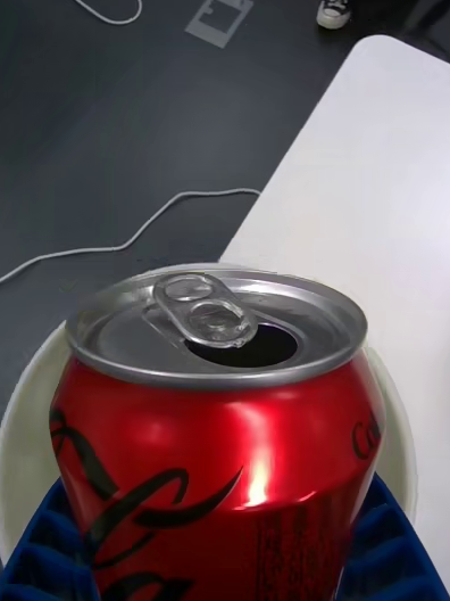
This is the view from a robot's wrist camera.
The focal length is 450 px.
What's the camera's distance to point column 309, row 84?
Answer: 5.0 ft
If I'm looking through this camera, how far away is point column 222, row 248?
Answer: 4.4 ft
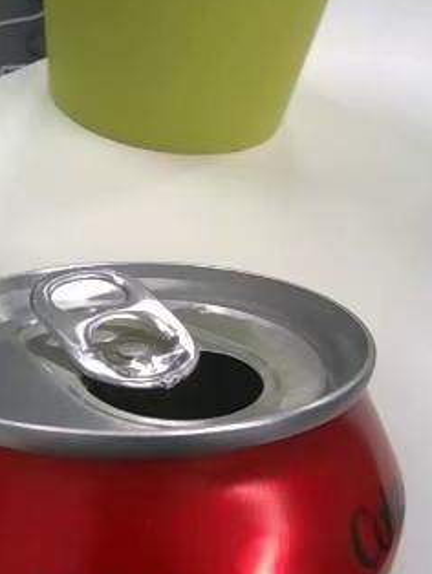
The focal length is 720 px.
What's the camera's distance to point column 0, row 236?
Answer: 1.1 ft
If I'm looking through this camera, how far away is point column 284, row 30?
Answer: 1.3 ft
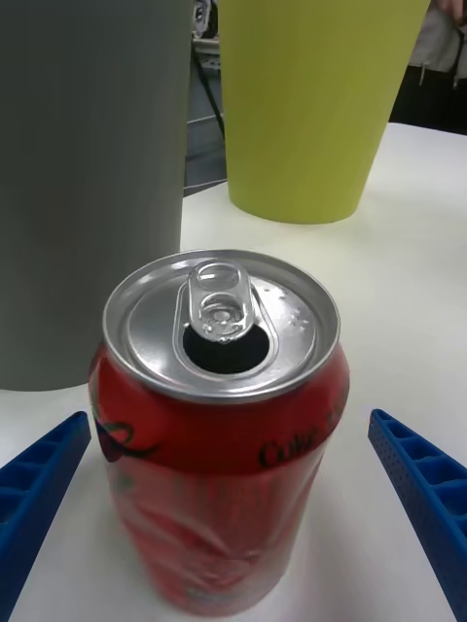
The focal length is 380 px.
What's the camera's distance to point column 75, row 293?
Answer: 0.6 ft
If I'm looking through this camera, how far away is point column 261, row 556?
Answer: 0.4 ft
